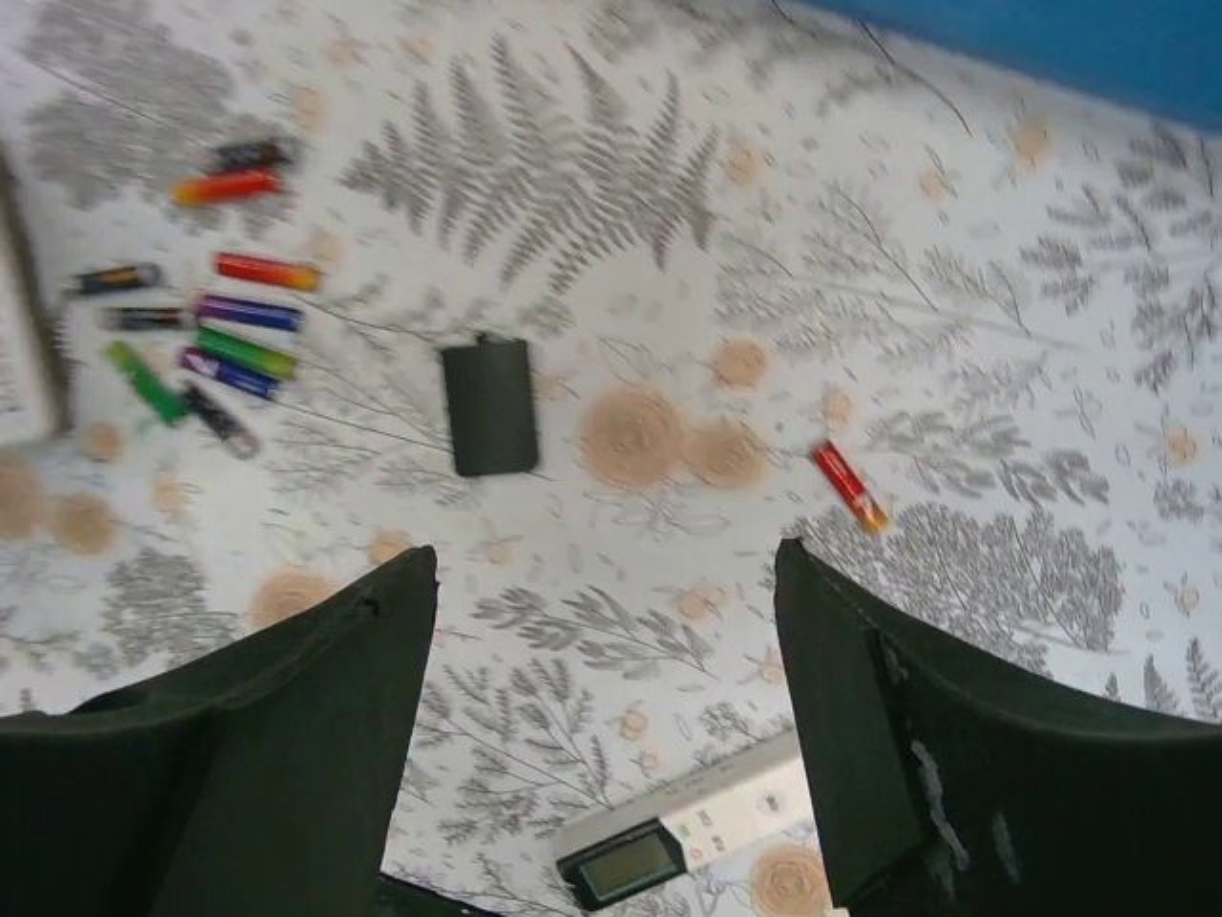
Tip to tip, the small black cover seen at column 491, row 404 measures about 6.1 cm.
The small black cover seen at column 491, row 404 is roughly 3.8 cm across.
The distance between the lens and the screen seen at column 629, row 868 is 32.1 cm.
